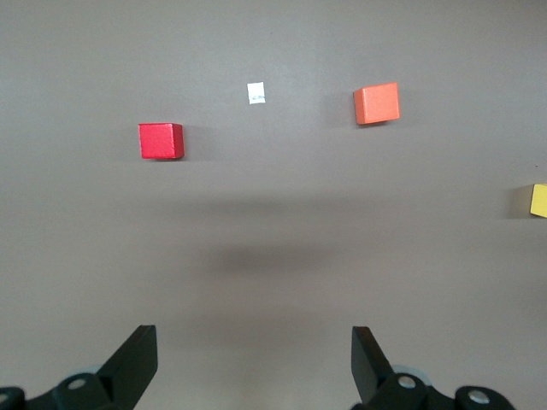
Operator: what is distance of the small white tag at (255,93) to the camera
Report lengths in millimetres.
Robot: around 492 mm
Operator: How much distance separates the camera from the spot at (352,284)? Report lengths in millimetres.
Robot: around 568 mm
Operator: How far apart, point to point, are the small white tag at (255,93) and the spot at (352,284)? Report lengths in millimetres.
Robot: around 351 mm
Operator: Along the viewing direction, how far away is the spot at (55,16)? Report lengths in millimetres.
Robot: around 462 mm
